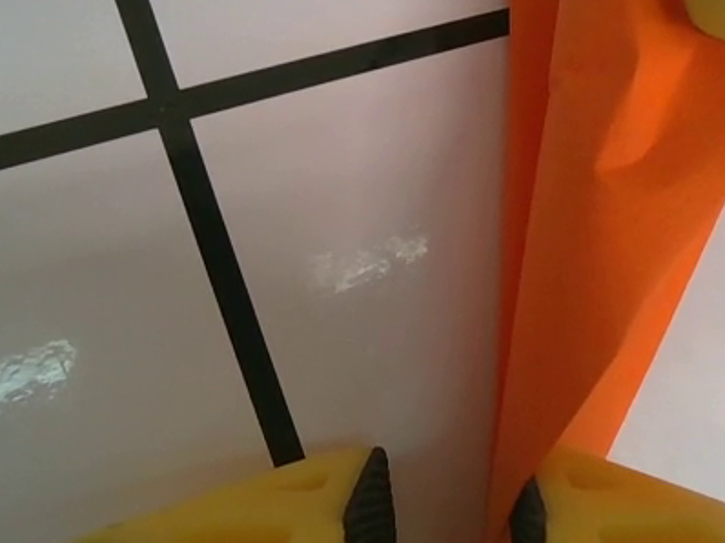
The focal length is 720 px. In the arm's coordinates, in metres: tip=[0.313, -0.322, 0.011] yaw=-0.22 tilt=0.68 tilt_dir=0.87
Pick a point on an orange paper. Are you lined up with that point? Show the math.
Orange paper: pixel (640, 117)
Spot straight below the gripper: (435, 468)
Offset right in the picture ~ 0.020 m
Offset up in the picture ~ 0.044 m
Picture right, in the arm's axes = (cos(yaw), sin(yaw)) = (cos(-0.22), sin(-0.22)) = (0.976, -0.218)
Picture up, in the arm's axes = (-sin(yaw), cos(yaw)) = (0.218, 0.976)
Move = offset right * picture right + offset up * picture up = 0.020 * (0.976, -0.218) + 0.044 * (0.218, 0.976) = (0.029, 0.039) m
New position = tip + move = (0.313, -0.322) + (0.029, 0.039) = (0.342, -0.283) m
Length of the move = sqrt(0.029**2 + 0.039**2) = 0.049 m
Lined up (within 0.02 m)? 0.049 >= 0.02, so no
